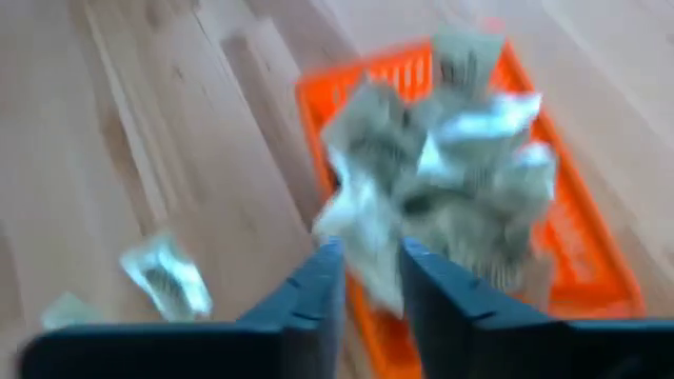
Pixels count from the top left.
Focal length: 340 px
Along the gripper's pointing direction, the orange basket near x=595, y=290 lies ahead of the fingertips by 33 mm.
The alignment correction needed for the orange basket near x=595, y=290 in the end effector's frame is 105 mm right and 41 mm down.
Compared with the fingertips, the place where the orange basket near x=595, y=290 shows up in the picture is lower.
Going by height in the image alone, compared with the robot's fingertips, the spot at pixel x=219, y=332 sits lower.
